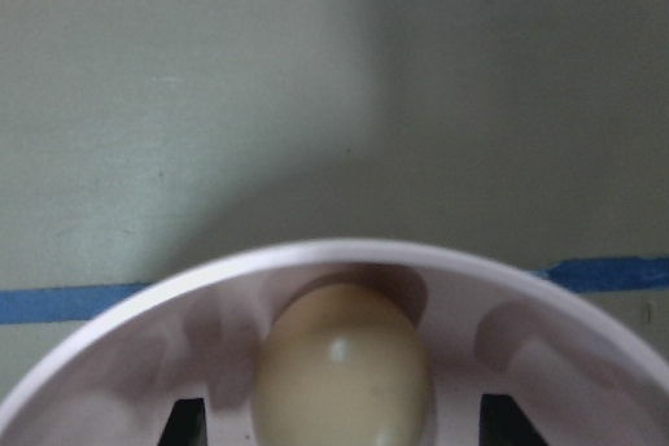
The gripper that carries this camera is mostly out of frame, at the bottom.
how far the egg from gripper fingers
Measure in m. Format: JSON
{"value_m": 0.028}

